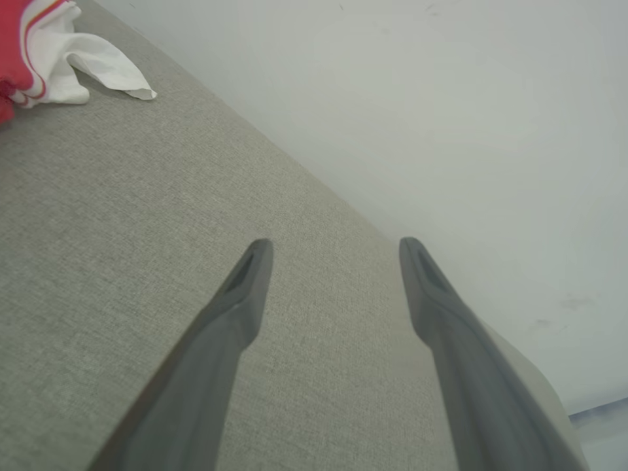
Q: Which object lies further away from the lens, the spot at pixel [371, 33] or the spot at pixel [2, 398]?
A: the spot at pixel [371, 33]
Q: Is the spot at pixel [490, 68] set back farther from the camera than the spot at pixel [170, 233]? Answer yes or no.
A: yes
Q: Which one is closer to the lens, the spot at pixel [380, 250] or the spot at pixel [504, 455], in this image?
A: the spot at pixel [504, 455]
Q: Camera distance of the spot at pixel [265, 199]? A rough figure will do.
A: 13 inches
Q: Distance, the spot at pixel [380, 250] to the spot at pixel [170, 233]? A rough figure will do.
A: 11 inches
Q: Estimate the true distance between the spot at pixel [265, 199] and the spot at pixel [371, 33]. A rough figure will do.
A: 14 inches
